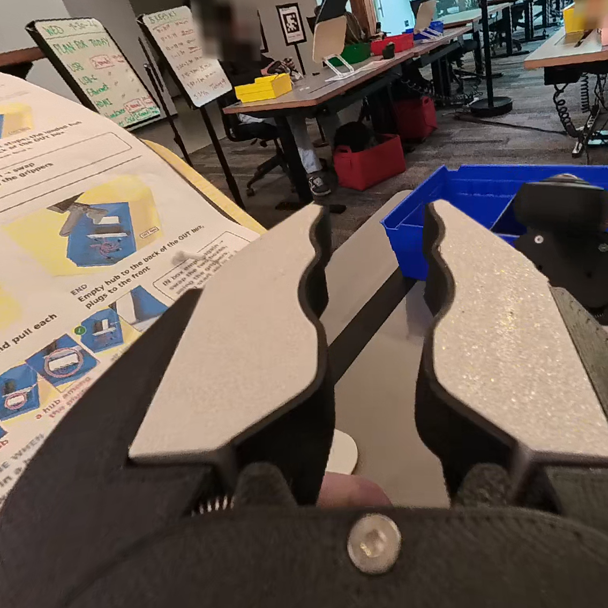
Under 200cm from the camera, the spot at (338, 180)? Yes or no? no
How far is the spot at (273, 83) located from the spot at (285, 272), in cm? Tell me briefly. distance from the spot at (273, 83) to the spot at (285, 272) is roughly 270.1cm
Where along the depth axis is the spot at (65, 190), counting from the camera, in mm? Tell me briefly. The distance from the camera to the spot at (65, 190) is 375mm.
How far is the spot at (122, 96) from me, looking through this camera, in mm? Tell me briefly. From the lens, the spot at (122, 96) is about 1349mm away.
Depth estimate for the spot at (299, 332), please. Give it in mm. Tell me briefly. The distance from the camera to the spot at (299, 332) is 85mm.
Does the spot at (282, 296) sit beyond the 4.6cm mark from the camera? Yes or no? yes
